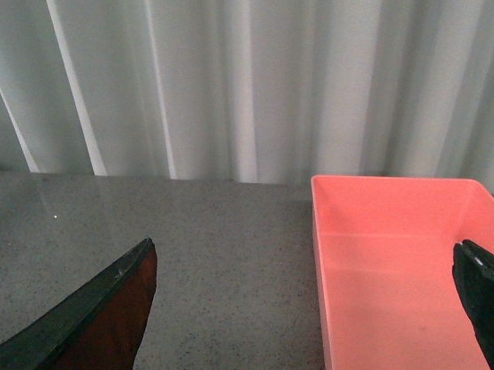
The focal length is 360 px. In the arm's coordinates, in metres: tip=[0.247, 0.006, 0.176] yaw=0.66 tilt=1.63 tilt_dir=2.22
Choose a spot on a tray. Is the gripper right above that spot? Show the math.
Tray: at (396, 322)
Going straight down, the gripper lands: below the picture
Gap right in the picture ≈ 0.136 m
Gap up in the picture ≈ 0.212 m
Picture right, in the arm's axes = (cos(yaw), sin(yaw)) = (cos(0.66), sin(0.66)) = (0.790, 0.613)
Picture up, in the arm's axes = (-sin(yaw), cos(yaw)) = (-0.613, 0.790)
Move = gap right * picture right + gap up * picture up = 0.136 * (0.790, 0.613) + 0.212 * (-0.613, 0.790) = (-0.023, 0.251) m
Target = tip + move = (0.247, 0.006) + (-0.023, 0.251) = (0.224, 0.257) m
Length of the move = sqrt((-0.023)^2 + 0.251^2) = 0.252 m
Lined up (within 0.02 m)? 0.252 >= 0.02, so no
